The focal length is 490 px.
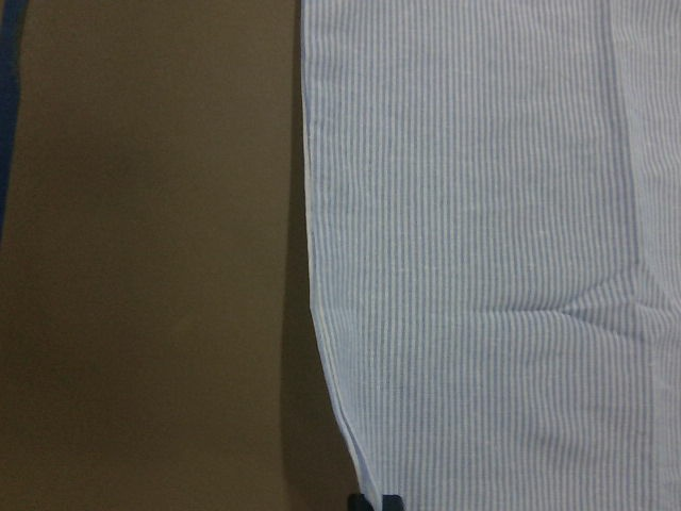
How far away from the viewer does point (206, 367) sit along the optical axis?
6.67 inches

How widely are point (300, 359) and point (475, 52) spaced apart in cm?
14.0

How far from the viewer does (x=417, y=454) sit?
17.3 cm

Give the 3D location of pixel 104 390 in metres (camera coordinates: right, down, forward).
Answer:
(-0.078, 0.044, 0.164)

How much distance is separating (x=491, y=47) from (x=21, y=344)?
206 millimetres

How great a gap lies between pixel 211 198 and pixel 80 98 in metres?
0.059

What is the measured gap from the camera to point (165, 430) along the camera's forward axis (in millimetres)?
165

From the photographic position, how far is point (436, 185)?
0.189 meters

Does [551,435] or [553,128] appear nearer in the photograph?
[551,435]

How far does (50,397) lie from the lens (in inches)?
6.37

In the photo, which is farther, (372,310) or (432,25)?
(432,25)

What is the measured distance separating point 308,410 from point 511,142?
129 mm

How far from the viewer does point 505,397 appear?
180mm

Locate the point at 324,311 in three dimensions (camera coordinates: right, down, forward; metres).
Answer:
(-0.006, 0.019, 0.177)

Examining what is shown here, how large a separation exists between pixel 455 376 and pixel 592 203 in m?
0.089

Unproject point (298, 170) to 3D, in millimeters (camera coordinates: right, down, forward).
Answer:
(-16, -33, 184)

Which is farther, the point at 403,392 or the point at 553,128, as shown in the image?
the point at 553,128

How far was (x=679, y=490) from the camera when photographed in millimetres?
183

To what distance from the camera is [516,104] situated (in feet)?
0.653

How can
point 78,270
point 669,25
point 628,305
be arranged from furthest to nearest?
point 669,25
point 628,305
point 78,270

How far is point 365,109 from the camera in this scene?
191 millimetres

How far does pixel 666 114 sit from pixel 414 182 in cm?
11.6

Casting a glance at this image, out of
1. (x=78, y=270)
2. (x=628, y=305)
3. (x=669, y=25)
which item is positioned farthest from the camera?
(x=669, y=25)
